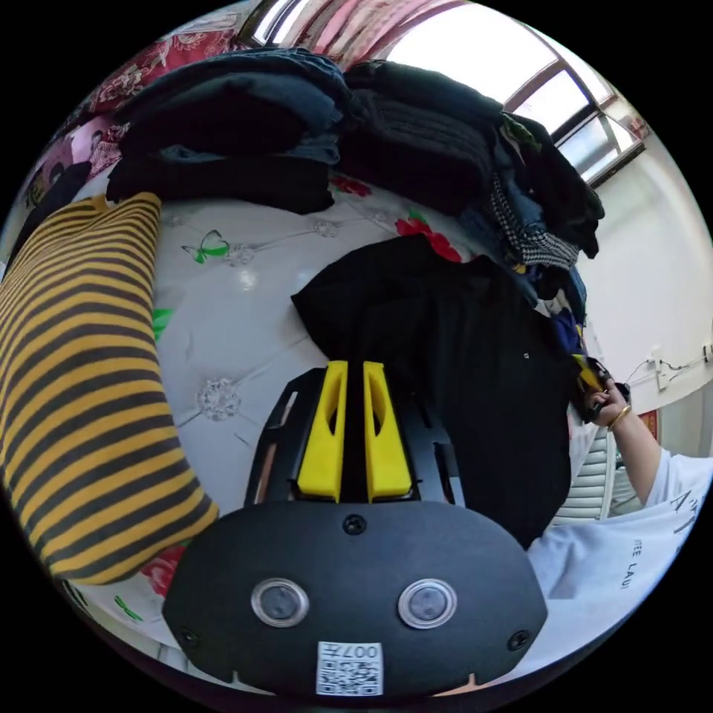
Given the point at (258,370) and the point at (359,266), the farther one from the lens is the point at (359,266).
The direct distance between the point at (287,373) and the point at (409,238) works out to 269 mm.
Straight-line distance, the point at (365,541) to the point at (359,266): 249 mm.
From where the picture was taken, the point at (287,373) is about 178 mm away.
From the viewpoint of this photo, the point at (365,541) is 41 mm away.
The z-distance from the camera to the point at (255,394) is 162 mm.
The camera sees the point at (409,238) at a depth of 286 mm.
The z-distance from the camera to the point at (521,254) is 353 mm.
